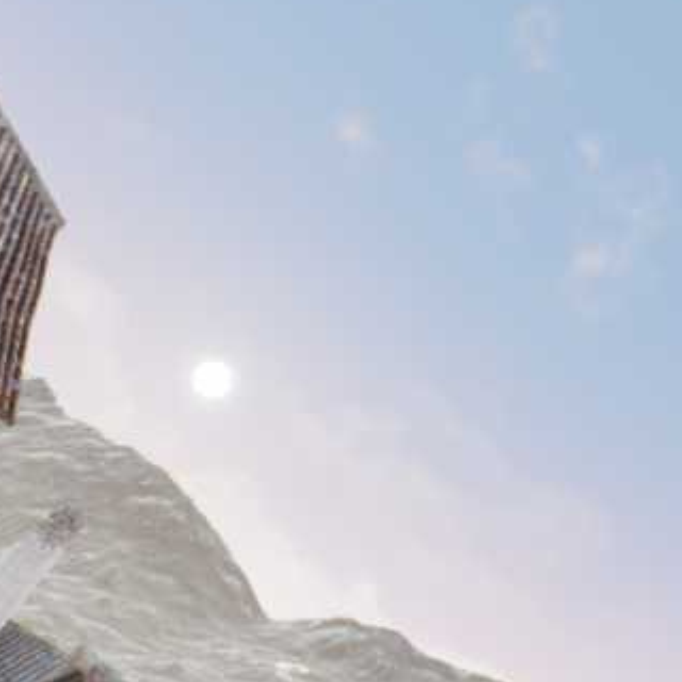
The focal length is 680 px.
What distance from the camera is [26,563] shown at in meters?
13.9

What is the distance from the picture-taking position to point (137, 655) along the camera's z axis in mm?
79593

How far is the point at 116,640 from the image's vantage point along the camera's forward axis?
267ft

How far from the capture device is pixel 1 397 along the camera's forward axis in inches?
309

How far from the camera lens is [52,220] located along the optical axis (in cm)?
1055

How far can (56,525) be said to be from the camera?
1446cm

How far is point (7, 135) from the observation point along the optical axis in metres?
9.60

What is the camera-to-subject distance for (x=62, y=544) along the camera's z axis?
1445 cm

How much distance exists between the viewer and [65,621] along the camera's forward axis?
76.3m
